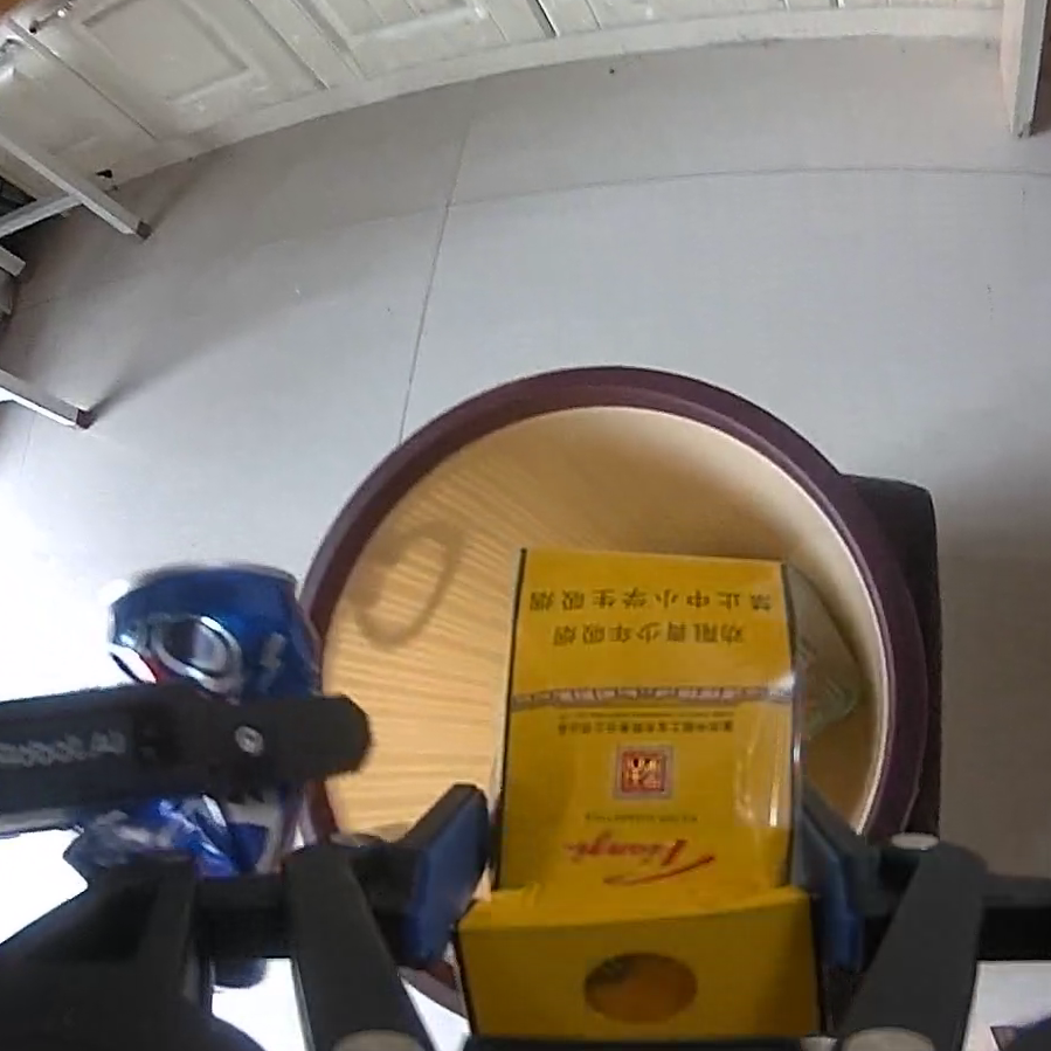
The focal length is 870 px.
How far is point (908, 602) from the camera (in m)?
0.271
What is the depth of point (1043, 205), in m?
0.776
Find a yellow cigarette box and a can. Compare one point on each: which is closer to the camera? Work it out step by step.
Yellow cigarette box: at (652, 716), depth ≈ 13.4 cm
Can: at (202, 640), depth ≈ 19.3 cm
Comparison: 13.4 < 19.3
Closer to the camera: yellow cigarette box
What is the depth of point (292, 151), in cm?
108.7
